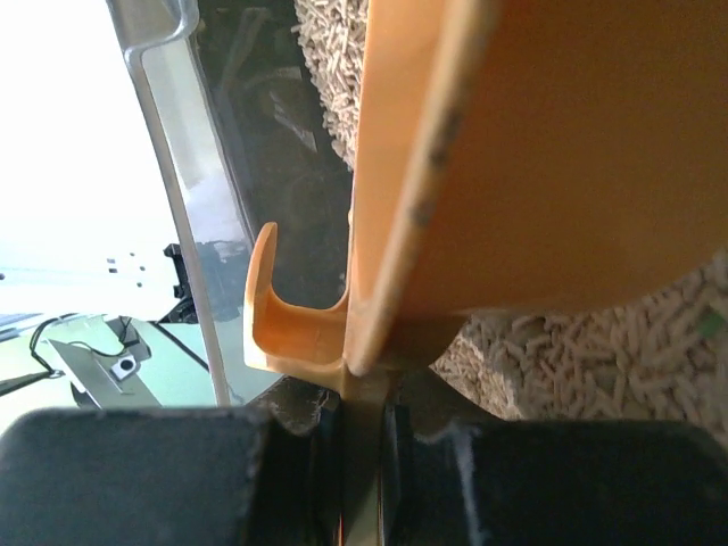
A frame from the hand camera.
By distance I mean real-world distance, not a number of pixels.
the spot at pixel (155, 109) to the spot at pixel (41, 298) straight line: 12.5 inches
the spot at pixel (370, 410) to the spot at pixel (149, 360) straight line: 43.3 inches
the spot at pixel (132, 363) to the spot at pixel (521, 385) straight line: 41.7 inches
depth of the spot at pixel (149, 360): 41.1 inches
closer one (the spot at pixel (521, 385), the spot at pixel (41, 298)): the spot at pixel (521, 385)
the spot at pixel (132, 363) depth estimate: 39.0 inches
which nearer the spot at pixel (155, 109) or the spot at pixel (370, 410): the spot at pixel (370, 410)
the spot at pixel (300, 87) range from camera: 6.5 inches
